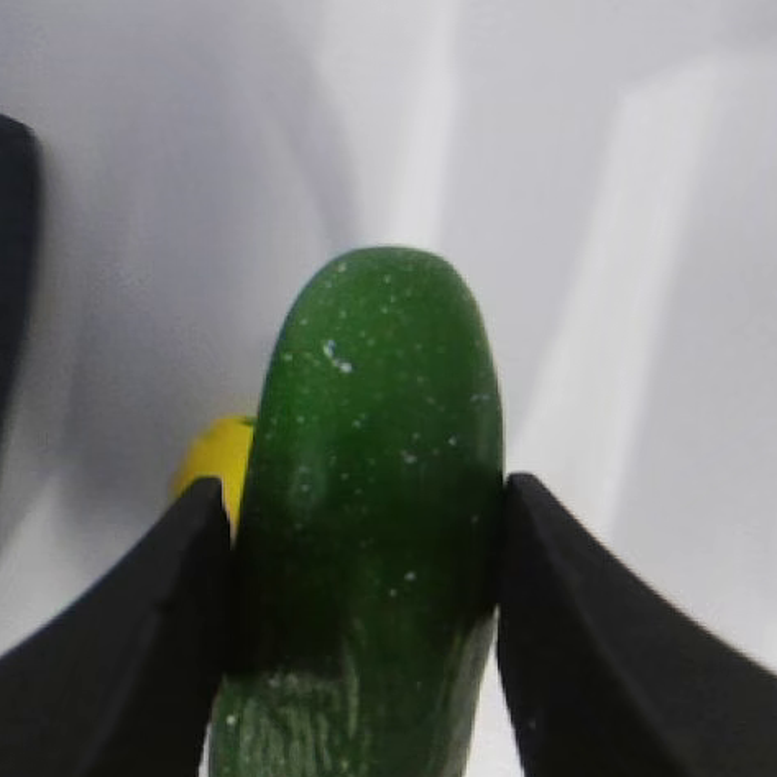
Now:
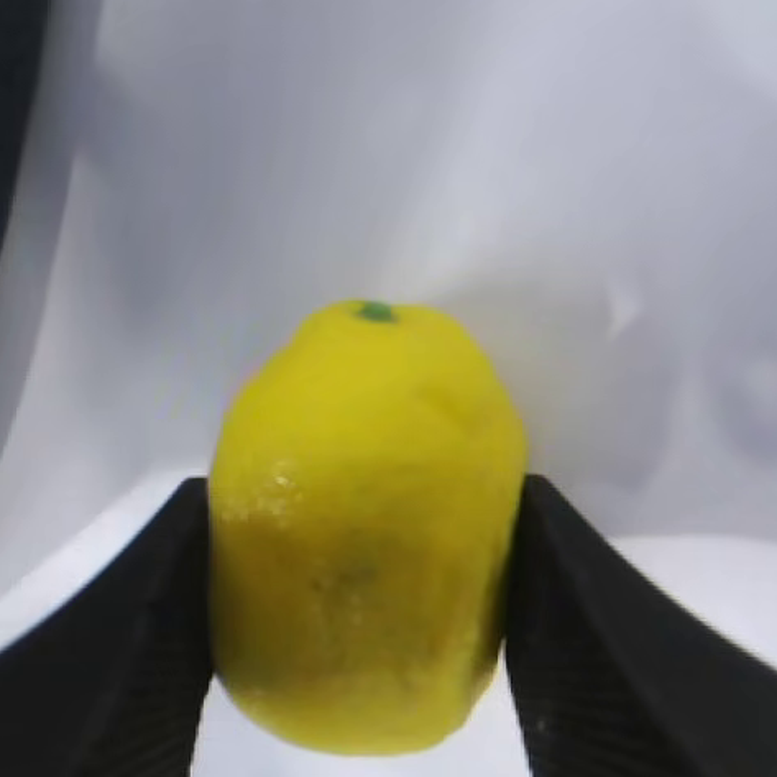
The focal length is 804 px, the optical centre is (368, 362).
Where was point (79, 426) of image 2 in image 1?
[47, 519]
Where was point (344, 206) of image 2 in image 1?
[232, 386]
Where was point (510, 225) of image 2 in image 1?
hidden
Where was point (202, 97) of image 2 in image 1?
[146, 326]
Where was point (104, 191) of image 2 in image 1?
[75, 374]
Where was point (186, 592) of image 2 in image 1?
on the gripper
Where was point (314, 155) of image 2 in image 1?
[215, 360]
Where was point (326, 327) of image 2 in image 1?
[239, 455]
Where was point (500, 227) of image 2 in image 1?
hidden
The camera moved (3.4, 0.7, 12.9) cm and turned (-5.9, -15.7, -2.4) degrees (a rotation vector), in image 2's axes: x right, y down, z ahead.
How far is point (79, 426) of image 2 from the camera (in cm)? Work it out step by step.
Match in image 1: (47, 519)
Lens distortion: small
Corrected for the turn = (47, 519) rotated by (5.9, 15.7, 2.4) degrees = (281, 418)
Shift in x = 281 - 79 = 202 px
Pixels from centre = 281 - 368 = -87 px
Depth = (focal length * move right - pixels from centre * move ahead) / shift = (804 * 3.4 - (-87) * 12.9) / 202 = (2733.6 - (-1122.3)) / 202 = 3855.9 / 202 = 19.1 cm
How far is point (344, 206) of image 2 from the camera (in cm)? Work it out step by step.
Match in image 1: (232, 386)
Lens distortion: small
Corrected for the turn = (232, 386) rotated by (5.9, 15.7, 2.4) degrees = (455, 302)
Shift in x = 455 - 344 = 111 px
Pixels from centre = 455 - 368 = 87 px
Depth = (focal length * move right - pixels from centre * move ahead) / shift = (804 * 3.4 - 87 * 12.9) / 111 = (2733.6 - 1122.3) / 111 = 1611.3 / 111 = 14.5 cm
